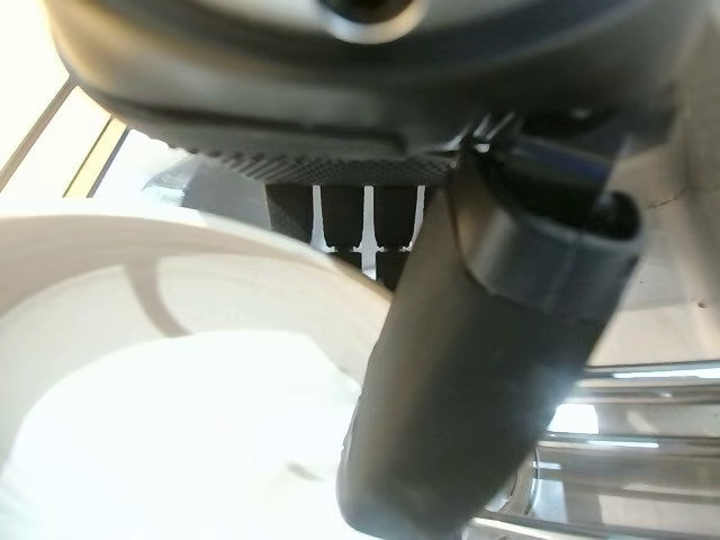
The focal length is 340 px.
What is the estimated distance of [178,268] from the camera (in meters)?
0.11

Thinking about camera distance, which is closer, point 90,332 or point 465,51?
point 465,51

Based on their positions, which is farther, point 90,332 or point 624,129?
point 90,332

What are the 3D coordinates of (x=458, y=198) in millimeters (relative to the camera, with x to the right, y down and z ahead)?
(13, -14, 56)

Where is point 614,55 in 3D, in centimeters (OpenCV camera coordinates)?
(3.4, -3.3, 5.0)

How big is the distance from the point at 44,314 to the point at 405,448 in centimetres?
12.8

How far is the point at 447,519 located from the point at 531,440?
3.4cm

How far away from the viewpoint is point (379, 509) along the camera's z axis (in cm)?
8.9

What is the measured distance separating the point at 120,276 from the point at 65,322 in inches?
1.17

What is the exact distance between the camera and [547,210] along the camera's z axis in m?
0.05

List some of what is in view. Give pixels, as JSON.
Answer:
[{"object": "white plate", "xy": [134, 370]}]

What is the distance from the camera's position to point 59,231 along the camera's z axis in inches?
3.66

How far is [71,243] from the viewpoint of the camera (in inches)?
3.85

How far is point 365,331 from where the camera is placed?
4.66 inches

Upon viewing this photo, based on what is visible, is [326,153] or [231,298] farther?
[231,298]

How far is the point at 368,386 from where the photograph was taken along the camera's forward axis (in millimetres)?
82

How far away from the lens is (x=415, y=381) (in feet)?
0.22
